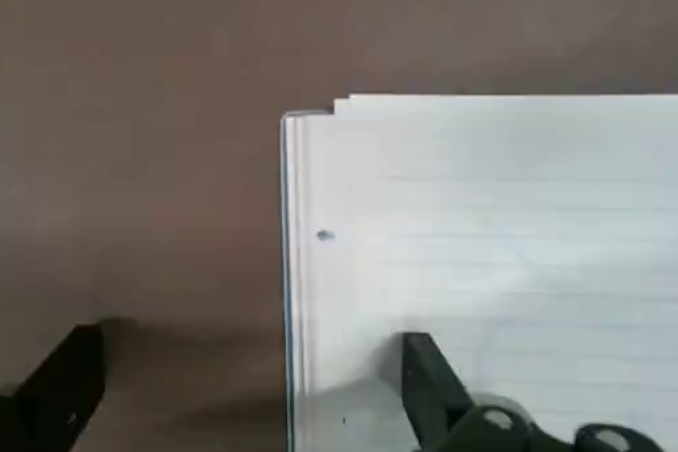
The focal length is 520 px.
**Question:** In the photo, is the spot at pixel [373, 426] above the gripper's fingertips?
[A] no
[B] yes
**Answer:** [A]

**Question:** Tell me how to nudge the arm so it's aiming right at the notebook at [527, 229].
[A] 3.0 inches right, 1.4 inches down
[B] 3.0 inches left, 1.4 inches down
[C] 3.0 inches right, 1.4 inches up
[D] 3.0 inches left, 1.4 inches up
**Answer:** [C]

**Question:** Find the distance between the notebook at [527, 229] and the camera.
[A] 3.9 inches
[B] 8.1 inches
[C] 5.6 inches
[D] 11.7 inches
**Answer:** [C]

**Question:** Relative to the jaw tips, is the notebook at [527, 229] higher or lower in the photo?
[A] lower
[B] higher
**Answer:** [B]

